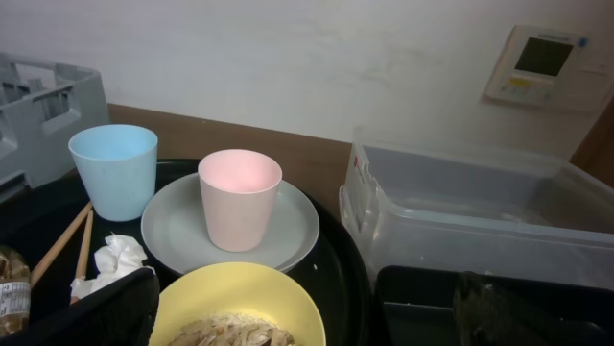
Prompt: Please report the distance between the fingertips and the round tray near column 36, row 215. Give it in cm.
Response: 35.2cm.

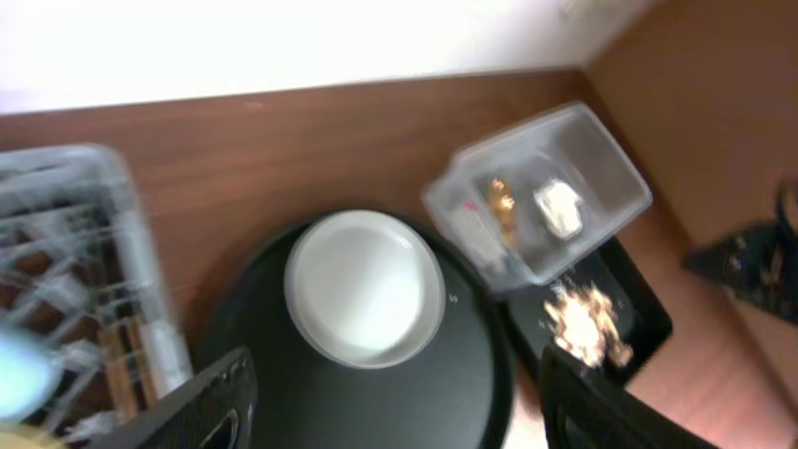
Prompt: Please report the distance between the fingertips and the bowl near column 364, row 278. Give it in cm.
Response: 39.4cm.

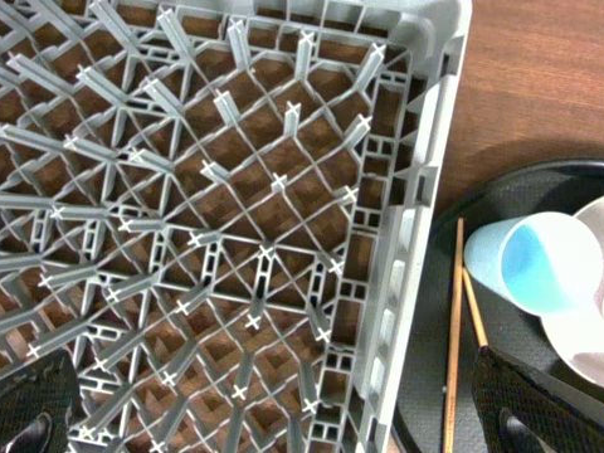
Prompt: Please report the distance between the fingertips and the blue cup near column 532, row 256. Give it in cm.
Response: 34.2cm.

